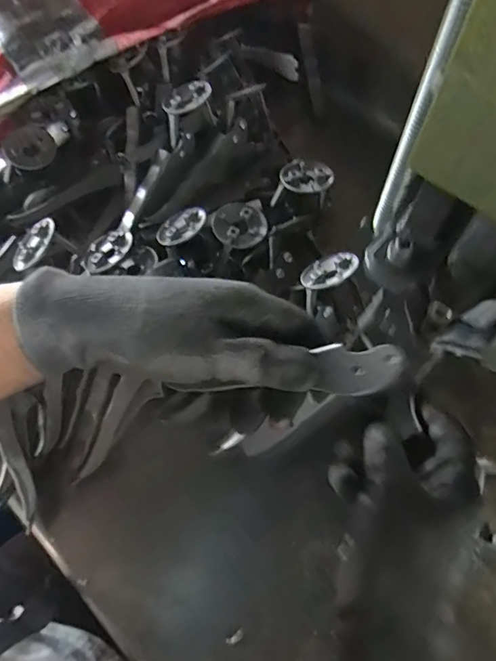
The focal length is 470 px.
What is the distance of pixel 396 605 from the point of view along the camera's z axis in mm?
215

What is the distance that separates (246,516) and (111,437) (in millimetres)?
171

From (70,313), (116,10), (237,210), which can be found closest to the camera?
(70,313)

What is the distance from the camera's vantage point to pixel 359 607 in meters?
0.224

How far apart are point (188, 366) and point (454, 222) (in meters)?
0.133

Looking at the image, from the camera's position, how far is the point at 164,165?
40.3 cm

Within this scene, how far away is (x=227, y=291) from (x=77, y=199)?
10.43 inches

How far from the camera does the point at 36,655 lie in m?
0.307

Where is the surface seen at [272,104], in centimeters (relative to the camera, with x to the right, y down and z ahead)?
(2.5, -23.2, 48.3)

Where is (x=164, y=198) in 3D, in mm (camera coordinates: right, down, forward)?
(-72, -114, 407)

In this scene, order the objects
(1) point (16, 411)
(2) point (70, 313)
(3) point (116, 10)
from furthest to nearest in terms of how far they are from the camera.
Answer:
(3) point (116, 10), (1) point (16, 411), (2) point (70, 313)

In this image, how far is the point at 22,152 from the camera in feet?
1.316

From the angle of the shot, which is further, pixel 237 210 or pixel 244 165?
pixel 244 165

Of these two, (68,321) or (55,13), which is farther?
(55,13)

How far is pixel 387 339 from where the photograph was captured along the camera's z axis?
29.9cm

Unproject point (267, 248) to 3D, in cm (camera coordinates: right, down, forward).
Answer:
(1.6, -6.7, 38.6)

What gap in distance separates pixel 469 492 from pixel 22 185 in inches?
16.72

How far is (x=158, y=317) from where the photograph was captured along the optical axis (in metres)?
0.211

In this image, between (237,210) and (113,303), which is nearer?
(113,303)

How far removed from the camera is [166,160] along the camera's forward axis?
0.404 metres

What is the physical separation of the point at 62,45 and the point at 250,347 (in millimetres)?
369

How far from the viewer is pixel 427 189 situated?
0.674 ft

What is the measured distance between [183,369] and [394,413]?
0.165m
